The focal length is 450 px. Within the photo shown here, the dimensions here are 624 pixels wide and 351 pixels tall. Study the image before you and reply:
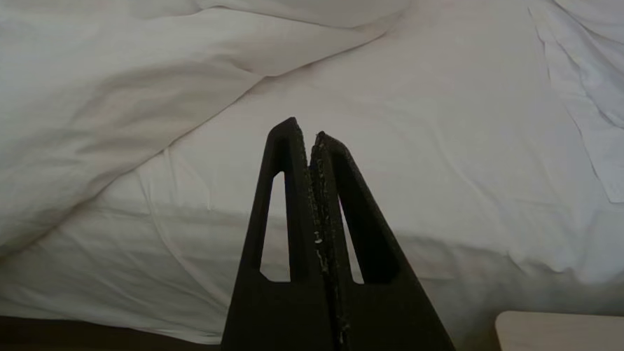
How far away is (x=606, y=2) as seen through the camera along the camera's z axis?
25.00 inches

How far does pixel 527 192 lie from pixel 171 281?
38.7cm

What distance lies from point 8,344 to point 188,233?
1.928ft

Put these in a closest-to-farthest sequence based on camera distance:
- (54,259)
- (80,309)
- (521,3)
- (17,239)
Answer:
(17,239) < (54,259) < (80,309) < (521,3)

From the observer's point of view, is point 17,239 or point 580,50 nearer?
point 17,239

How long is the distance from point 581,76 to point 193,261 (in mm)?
524

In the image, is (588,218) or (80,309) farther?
(80,309)

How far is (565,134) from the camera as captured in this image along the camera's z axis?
20.40 inches

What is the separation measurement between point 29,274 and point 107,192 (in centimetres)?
16.3

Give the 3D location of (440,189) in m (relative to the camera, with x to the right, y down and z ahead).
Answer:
(0.129, 0.014, 0.467)

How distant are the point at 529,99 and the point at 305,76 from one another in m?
0.271

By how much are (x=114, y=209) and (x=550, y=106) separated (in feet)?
1.661

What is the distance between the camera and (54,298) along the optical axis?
0.526 metres

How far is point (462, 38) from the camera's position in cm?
64.7

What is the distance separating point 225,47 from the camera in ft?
1.510

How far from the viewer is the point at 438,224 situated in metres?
0.450

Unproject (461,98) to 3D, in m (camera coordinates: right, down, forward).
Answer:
(0.179, -0.093, 0.555)

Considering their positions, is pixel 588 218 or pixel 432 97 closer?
pixel 588 218

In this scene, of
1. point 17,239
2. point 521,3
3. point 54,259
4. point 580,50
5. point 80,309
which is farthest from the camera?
point 521,3

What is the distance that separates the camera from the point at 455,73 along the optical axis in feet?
1.930

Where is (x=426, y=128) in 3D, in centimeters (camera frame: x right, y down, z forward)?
(12.7, -5.3, 51.5)

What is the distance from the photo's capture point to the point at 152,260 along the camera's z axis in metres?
0.473

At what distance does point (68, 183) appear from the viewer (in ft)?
1.356
